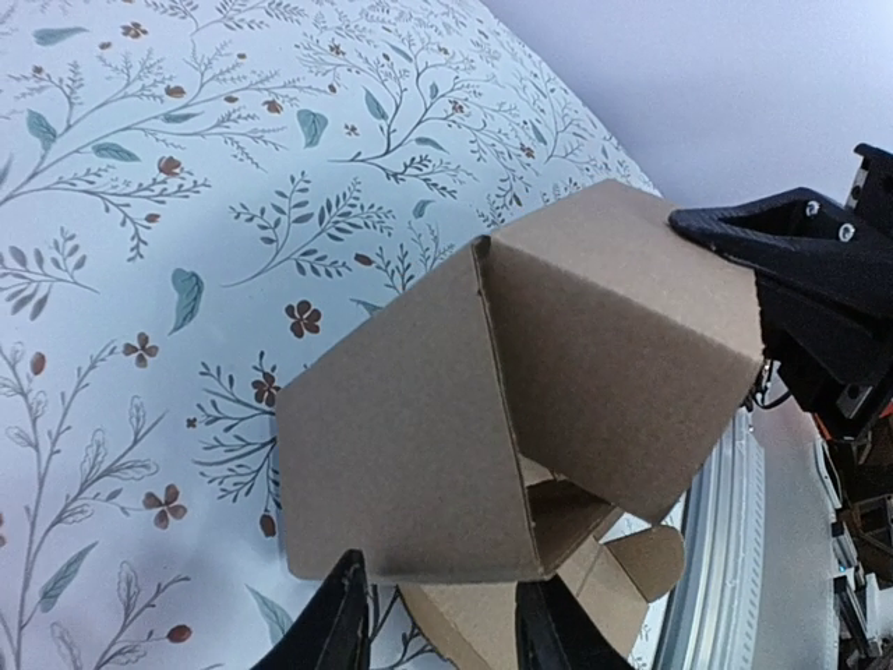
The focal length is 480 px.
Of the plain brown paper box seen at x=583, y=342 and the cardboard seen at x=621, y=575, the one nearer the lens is the plain brown paper box.
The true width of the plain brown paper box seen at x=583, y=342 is six centimetres.
